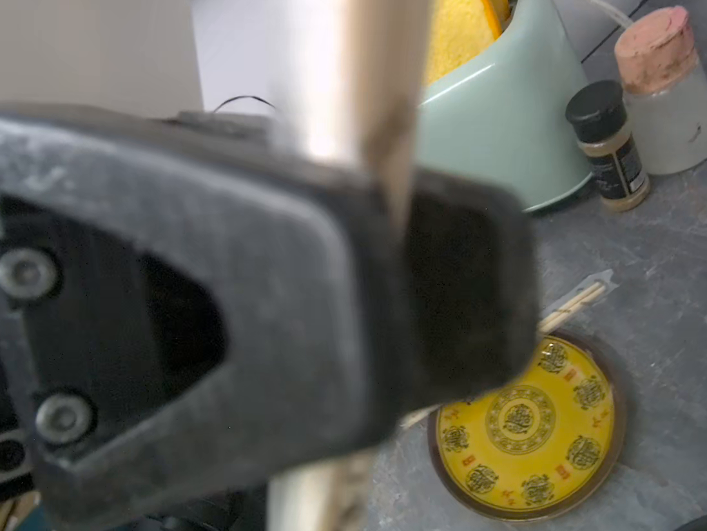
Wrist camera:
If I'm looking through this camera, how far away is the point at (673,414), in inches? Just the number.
10.8

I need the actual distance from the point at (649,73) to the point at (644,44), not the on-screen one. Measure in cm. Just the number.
2.0

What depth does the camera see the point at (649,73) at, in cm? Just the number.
34.6

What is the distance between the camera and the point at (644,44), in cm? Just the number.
34.2

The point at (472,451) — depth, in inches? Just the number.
13.4

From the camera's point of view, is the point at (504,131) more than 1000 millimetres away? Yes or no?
No.

